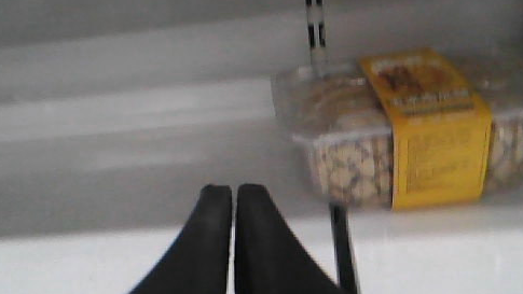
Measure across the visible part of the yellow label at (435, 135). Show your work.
True size ≈ 14.9 cm
Opposite edges: (416, 49), (451, 203)
Size in the image = √((451 - 416)² + (203 - 49)²) = 158 px
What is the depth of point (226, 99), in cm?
65.5
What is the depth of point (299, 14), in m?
0.60
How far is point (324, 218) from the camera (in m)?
0.47
